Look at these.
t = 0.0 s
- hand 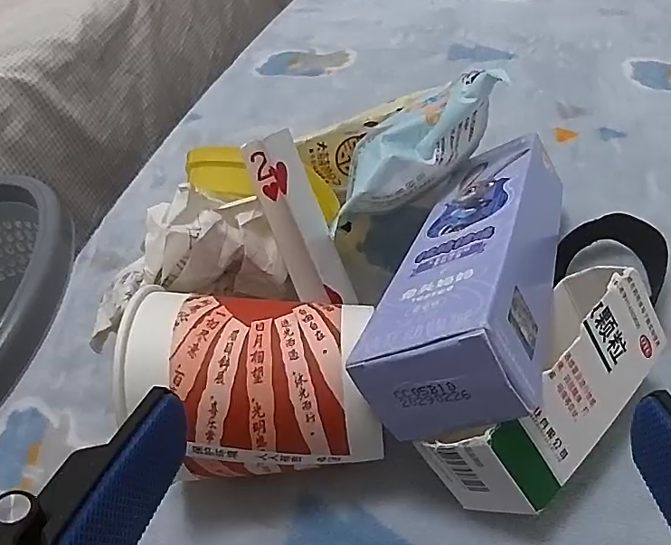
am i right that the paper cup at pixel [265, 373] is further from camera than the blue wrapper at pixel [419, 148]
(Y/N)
N
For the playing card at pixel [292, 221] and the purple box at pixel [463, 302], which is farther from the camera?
the playing card
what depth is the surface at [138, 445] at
10 centimetres
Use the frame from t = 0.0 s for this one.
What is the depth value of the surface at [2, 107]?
50 centimetres
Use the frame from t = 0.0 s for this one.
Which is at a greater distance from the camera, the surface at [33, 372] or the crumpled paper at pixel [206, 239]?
the surface at [33, 372]
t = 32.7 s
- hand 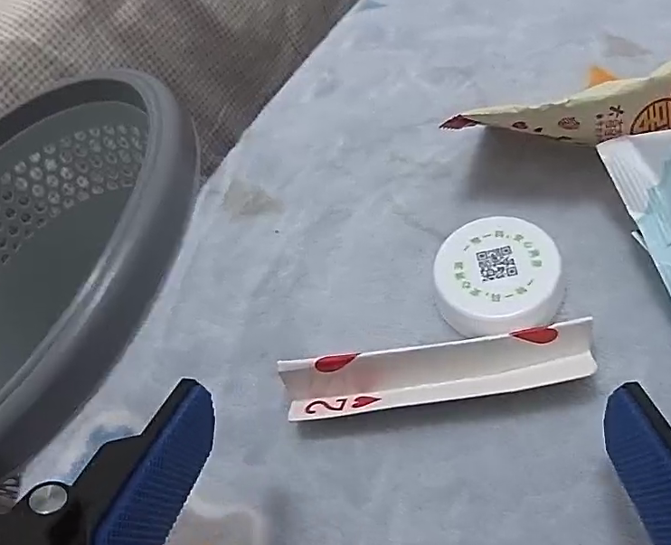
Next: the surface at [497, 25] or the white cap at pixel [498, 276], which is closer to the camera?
the white cap at pixel [498, 276]
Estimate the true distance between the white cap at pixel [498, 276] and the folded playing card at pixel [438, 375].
3 centimetres
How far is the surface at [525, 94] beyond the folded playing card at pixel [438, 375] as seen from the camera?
7 centimetres
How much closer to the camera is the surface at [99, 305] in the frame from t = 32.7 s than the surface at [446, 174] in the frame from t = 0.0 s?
4 centimetres
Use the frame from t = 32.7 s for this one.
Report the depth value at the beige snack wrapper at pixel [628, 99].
14 centimetres
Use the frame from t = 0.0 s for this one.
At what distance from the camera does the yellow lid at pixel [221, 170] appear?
23 centimetres
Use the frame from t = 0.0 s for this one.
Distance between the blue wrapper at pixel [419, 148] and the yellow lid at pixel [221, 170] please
8 centimetres
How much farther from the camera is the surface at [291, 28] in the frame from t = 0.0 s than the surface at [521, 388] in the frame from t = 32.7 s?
36 centimetres
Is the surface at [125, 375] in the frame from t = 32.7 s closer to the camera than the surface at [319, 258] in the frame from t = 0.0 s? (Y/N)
Y
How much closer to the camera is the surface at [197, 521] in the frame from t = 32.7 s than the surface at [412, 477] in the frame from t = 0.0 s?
4 centimetres
